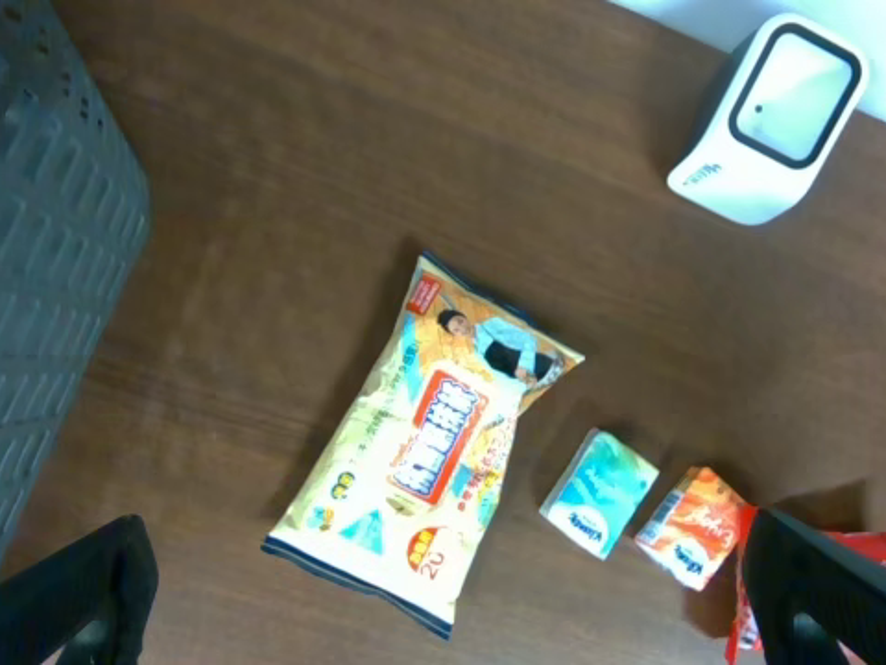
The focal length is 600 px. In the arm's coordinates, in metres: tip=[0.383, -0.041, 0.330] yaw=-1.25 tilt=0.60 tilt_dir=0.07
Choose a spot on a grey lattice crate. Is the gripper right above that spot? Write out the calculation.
Grey lattice crate: at (6, 200)
Going straight down, the gripper lands at: (375, 441)
Error right in the image: about -0.149 m
Error up in the image: about 0.099 m
Image right, in the arm's axes = (cos(yaw), sin(yaw)) = (cos(-1.25), sin(-1.25)) = (0.315, -0.949)
Image up, in the arm's axes = (-sin(yaw), cos(yaw)) = (0.949, 0.315)
Move = error right * image right + error up * image up = -0.149 * (0.315, -0.949) + 0.099 * (0.949, 0.315) = (0.047, 0.173) m
New position = tip + move = (0.383, -0.041) + (0.047, 0.173) = (0.430, 0.132) m
Length of the move = sqrt(0.047^2 + 0.173^2) = 0.179 m
Lined up (within 0.02 m)? 0.179 >= 0.02, so no
